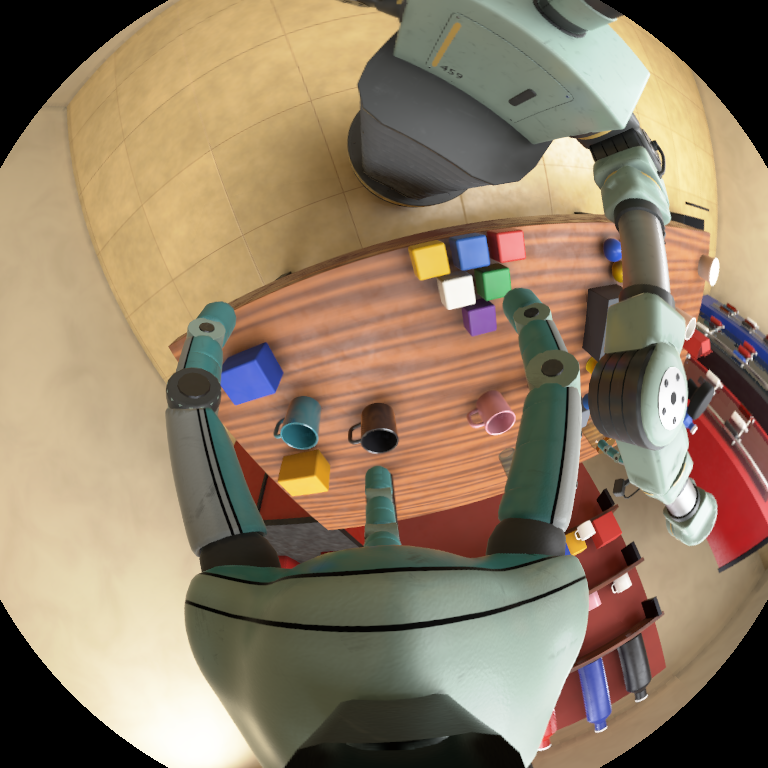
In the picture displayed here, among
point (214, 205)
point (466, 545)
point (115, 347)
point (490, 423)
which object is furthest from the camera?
point (466, 545)

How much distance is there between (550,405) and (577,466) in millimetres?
18

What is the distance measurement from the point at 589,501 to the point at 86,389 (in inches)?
139.79

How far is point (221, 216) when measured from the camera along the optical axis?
0.990 metres

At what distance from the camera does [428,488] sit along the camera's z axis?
930mm

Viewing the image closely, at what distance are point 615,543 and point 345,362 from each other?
224.8 cm

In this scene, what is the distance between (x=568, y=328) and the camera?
1.855 ft

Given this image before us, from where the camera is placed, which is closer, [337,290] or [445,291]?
[445,291]

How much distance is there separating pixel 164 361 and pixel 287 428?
1.591 m

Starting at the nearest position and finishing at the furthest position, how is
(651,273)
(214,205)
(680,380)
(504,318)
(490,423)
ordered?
1. (680,380)
2. (651,273)
3. (504,318)
4. (490,423)
5. (214,205)

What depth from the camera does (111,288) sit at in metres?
1.047

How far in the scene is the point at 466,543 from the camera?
1.665 m

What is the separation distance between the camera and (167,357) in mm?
1424

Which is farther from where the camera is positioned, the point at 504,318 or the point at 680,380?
the point at 504,318

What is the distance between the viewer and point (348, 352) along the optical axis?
1.885 ft

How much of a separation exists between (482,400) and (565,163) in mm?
1507

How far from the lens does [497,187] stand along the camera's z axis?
1.004m

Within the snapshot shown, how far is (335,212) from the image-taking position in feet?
3.510

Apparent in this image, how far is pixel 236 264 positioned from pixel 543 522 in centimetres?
153.2

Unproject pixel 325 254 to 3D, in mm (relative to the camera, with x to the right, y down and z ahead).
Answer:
(-291, -644, 1192)

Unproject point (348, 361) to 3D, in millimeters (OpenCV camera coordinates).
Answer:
(-79, -50, 588)

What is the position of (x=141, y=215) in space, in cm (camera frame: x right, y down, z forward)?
(-141.6, -98.4, 85.1)
